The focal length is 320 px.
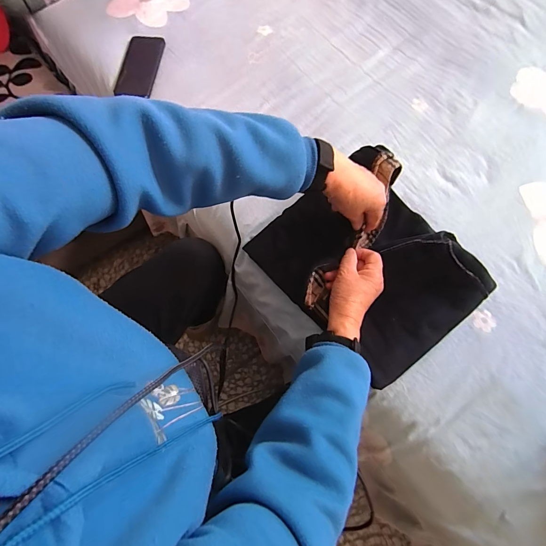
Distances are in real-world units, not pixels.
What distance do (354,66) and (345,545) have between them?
1.170m

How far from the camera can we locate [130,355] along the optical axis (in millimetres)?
295

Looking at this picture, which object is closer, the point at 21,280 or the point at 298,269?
the point at 21,280

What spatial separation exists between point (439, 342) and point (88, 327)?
0.461 m

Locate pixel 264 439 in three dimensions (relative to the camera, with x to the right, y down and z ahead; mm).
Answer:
(-9, 178, 341)

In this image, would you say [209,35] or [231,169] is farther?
[209,35]

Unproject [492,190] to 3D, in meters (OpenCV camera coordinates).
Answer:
(0.402, -0.151, 0.585)

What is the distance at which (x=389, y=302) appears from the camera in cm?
47.8

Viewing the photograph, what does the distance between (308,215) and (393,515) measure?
60.2 centimetres

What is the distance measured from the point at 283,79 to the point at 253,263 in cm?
42.4

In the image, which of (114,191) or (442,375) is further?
(442,375)

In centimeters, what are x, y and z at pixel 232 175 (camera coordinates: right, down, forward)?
(-4.0, -9.8, 32.0)

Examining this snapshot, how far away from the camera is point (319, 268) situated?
0.497m

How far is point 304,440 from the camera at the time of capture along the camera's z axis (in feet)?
1.044

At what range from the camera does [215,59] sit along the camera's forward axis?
0.703 metres

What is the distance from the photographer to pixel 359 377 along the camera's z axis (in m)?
0.371

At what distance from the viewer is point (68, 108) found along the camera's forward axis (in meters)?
0.243

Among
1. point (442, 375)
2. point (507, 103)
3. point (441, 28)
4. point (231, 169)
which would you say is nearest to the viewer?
point (231, 169)

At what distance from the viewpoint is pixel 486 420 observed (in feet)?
1.455

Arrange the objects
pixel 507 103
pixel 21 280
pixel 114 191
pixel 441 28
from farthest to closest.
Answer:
pixel 441 28, pixel 507 103, pixel 114 191, pixel 21 280

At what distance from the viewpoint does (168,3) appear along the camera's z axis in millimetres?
759

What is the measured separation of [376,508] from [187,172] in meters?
0.739

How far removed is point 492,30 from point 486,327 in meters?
0.731
